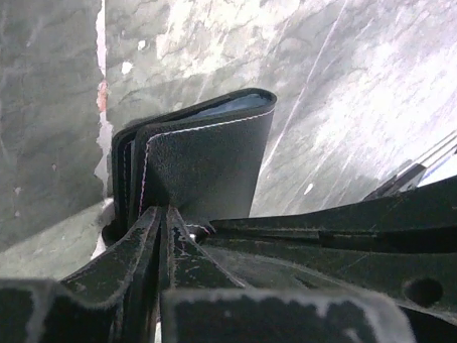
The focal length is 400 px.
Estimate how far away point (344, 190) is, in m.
0.352
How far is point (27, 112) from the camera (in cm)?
11.3
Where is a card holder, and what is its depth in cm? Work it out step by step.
Pixel: (192, 158)
Opposite edges: (192, 106), (197, 228)
Size in the image = sqrt((197 - 192)**2 + (228 - 106)**2) = 122 px
Physical size ~ 4.8 cm
Distance = focal length * physical size / size in the image = 400 * 4.8 / 122 = 15.7 cm
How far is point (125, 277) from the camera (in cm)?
8.1
